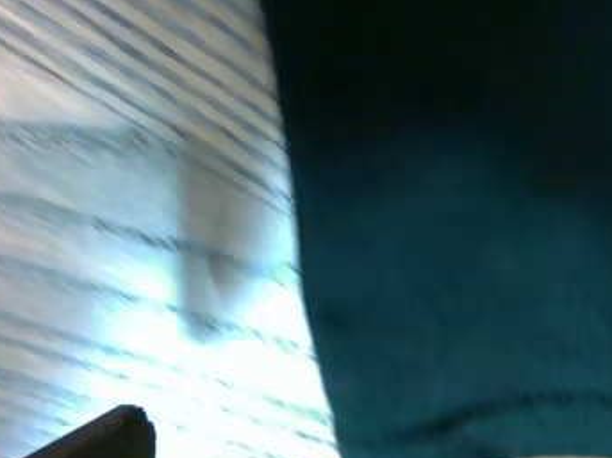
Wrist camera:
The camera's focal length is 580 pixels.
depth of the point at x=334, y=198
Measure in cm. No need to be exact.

about 9 cm

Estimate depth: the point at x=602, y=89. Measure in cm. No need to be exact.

about 7 cm

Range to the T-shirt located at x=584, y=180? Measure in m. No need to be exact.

about 0.08 m

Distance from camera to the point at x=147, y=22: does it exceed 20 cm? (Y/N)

N

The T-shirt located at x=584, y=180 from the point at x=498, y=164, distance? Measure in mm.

about 13 mm

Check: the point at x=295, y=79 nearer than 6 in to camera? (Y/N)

Y

